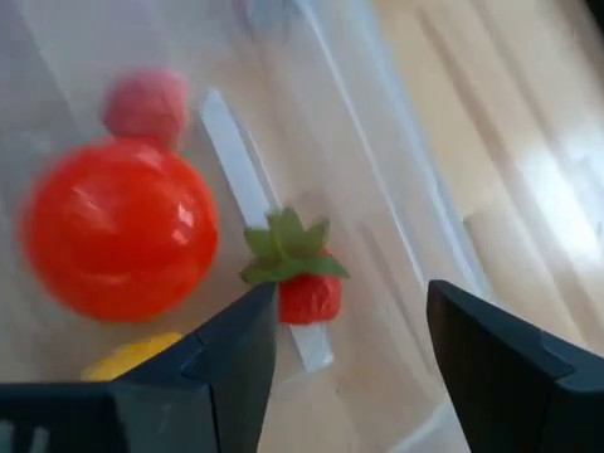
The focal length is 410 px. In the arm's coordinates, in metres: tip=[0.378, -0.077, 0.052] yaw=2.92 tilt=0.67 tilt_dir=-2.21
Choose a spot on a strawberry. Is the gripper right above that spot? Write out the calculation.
Strawberry: pixel (293, 263)
Spot straight below the gripper: (315, 305)
Gap right in the image ≈ -0.008 m
Gap up in the image ≈ 0.016 m
Image right, in the arm's axes = (cos(yaw), sin(yaw)) = (cos(2.92), sin(2.92)) = (-0.976, 0.220)
Image up, in the arm's axes = (-sin(yaw), cos(yaw)) = (-0.220, -0.976)
Move = gap right × image right + gap up × image up = -0.008 × (-0.976, 0.220) + 0.016 × (-0.220, -0.976) = (0.004, -0.017) m
New position = tip + move = (0.378, -0.077) + (0.004, -0.017) = (0.382, -0.094) m
Distance to move = √(0.004² + (-0.017)²) = 0.017 m
Lined up (within 0.02 m)? 0.017 < 0.02, so yes
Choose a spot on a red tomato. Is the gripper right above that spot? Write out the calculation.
Red tomato: pixel (120, 220)
Spot straight below the gripper: (315, 305)
Gap right in the image ≈ -0.063 m
Gap up in the image ≈ 0.021 m
Image right, in the arm's axes = (cos(yaw), sin(yaw)) = (cos(2.92), sin(2.92)) = (-0.976, 0.220)
Image up, in the arm's axes = (-sin(yaw), cos(yaw)) = (-0.220, -0.976)
Move = gap right × image right + gap up × image up = -0.063 × (-0.976, 0.220) + 0.021 × (-0.220, -0.976) = (0.057, -0.034) m
New position = tip + move = (0.378, -0.077) + (0.057, -0.034) = (0.435, -0.111) m
Distance to move = √(0.057² + (-0.034)²) = 0.066 m
Lined up (within 0.02 m)? 0.066 ≥ 0.02, so no
